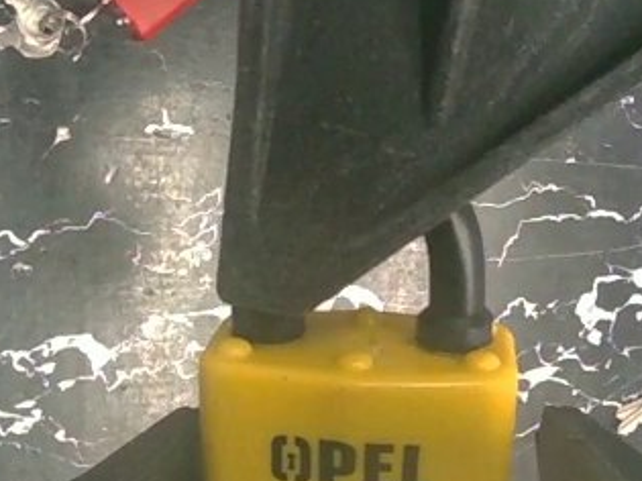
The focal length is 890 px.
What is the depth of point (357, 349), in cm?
11.9
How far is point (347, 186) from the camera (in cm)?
10.8
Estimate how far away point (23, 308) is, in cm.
29.2
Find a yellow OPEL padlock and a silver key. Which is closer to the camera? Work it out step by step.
Yellow OPEL padlock: at (357, 400), depth ~ 11.6 cm
Silver key: at (33, 33), depth ~ 27.6 cm
Depths: 11.6 < 27.6
Closer to the camera: yellow OPEL padlock
